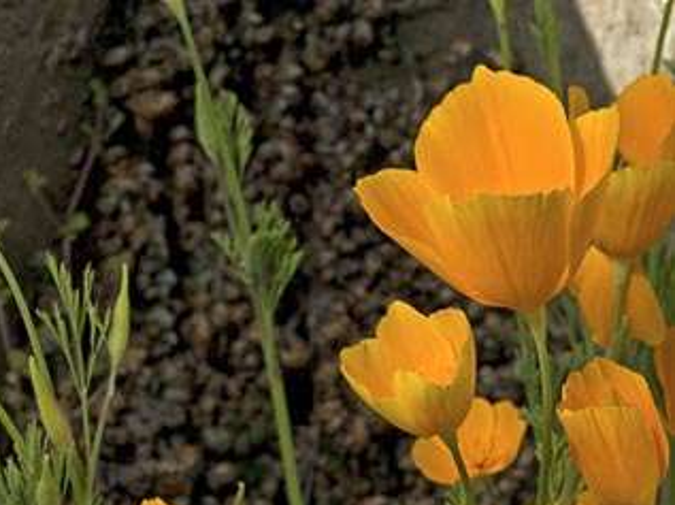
Operator: Measure the width of the yellow-orange petal near 497,139 from the image. Give it in m.
Robot: 0.036m
Operator: I'd like the distance from the camera to the yellow-orange petal near 497,139. Give it in m.
Robot: 0.873m
